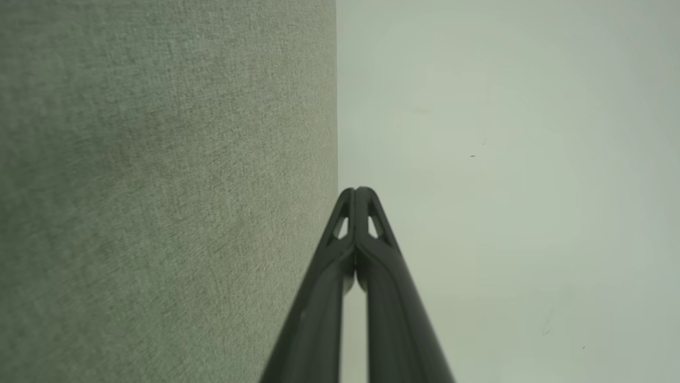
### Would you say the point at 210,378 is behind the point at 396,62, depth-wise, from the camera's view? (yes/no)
No.

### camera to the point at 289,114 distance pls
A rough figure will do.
Approx. 218 millimetres.

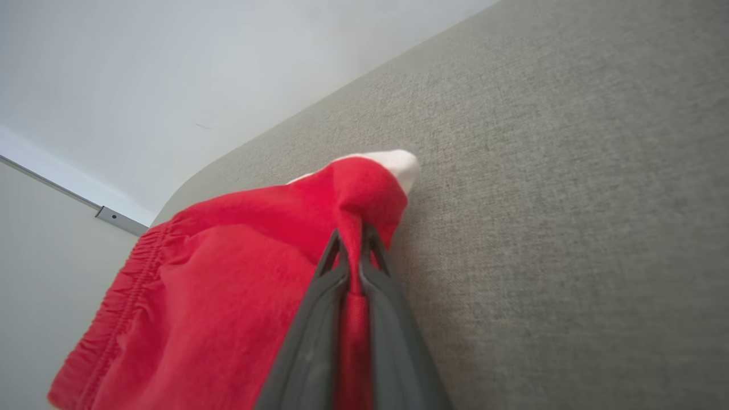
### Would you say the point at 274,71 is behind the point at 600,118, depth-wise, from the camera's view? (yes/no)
Yes.

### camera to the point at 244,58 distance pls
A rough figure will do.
Approx. 437 millimetres.

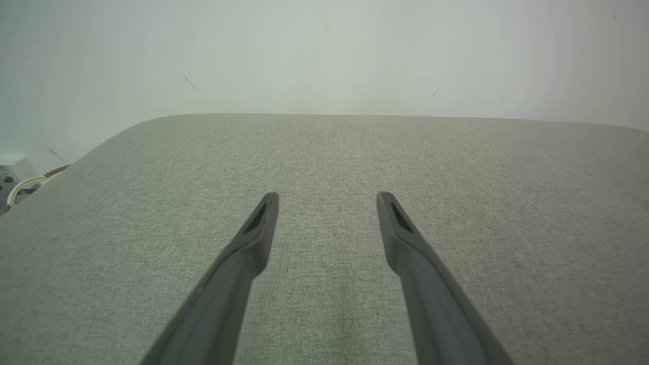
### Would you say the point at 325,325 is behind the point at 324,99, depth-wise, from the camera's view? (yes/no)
No.

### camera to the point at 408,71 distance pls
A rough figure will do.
Approx. 532 millimetres.

